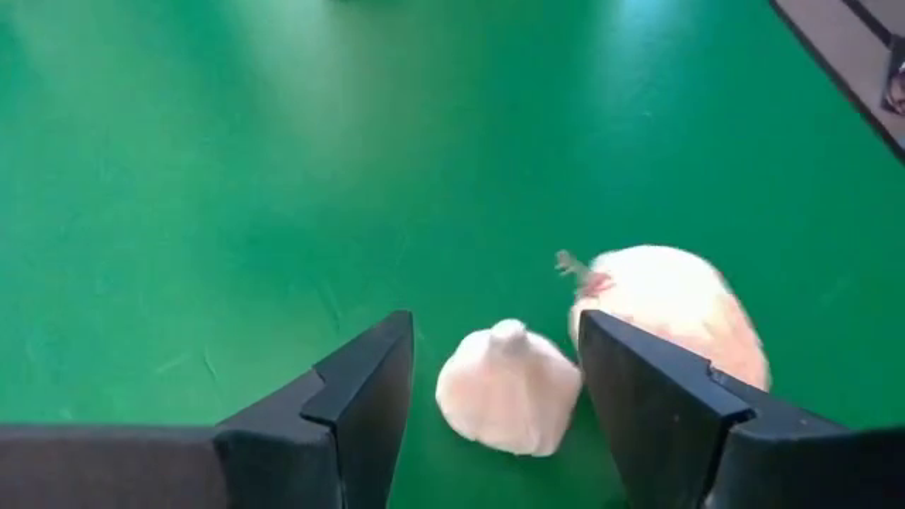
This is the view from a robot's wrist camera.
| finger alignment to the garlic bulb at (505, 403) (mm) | 2 right, then 16 down |
